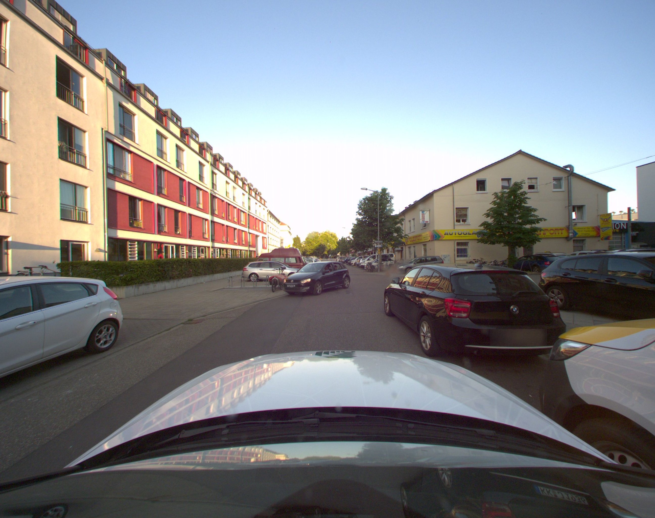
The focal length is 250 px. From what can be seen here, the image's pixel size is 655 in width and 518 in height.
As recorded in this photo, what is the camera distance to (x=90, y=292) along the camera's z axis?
4.46 metres

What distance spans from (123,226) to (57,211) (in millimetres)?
4620

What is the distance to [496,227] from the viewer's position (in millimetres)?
20226

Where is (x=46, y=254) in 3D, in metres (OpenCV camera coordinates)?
(-15.70, -0.19, 13.49)

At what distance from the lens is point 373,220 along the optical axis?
91.3 feet

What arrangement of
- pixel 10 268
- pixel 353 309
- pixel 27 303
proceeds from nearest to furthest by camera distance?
pixel 27 303 < pixel 353 309 < pixel 10 268

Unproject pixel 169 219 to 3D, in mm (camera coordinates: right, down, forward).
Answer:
(-15931, -3699, 23968)

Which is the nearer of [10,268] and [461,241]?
[10,268]

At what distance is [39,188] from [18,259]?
12.7 feet

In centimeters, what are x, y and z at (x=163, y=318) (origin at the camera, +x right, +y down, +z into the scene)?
(-488, 174, 709)

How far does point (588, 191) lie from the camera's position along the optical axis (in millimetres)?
25082

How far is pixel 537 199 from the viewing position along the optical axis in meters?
25.1

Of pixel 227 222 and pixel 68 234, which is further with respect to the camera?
pixel 227 222

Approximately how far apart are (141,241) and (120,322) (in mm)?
19436

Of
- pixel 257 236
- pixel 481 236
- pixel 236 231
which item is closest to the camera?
pixel 481 236

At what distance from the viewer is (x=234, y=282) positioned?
16700 mm

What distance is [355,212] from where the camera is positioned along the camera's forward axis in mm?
28983

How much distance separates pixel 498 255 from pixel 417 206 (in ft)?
33.4

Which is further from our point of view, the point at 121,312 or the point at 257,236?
the point at 257,236

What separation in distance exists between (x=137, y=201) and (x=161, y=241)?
3.99 metres

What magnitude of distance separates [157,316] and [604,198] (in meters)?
38.4

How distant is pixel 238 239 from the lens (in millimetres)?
41835

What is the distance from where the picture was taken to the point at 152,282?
1241 cm
